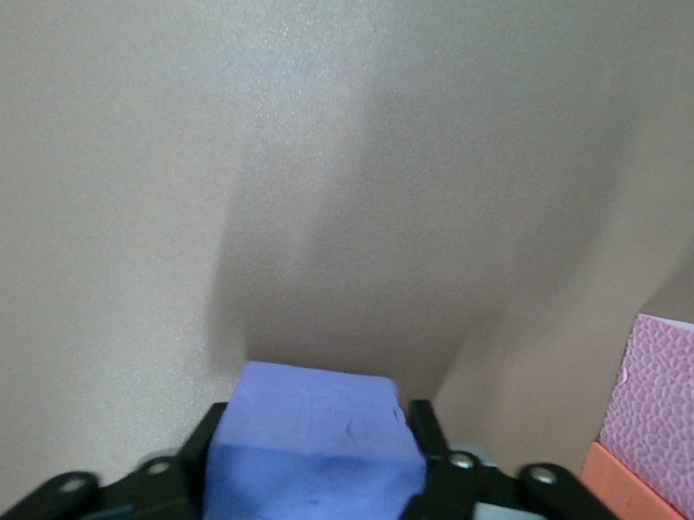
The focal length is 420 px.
[request] A vertical partition drawn in the image halfway between the pink block at <646, 432> and the bluish-purple block at <315, 444> splits the picture in two. Which part holds the bluish-purple block at <315, 444>: left or right?
[A] left [B] right
[reply] A
[request] If a crop mistakenly cut the pink block at <646, 432> out of the photo, which half was removed, right or left?
[A] left [B] right
[reply] B
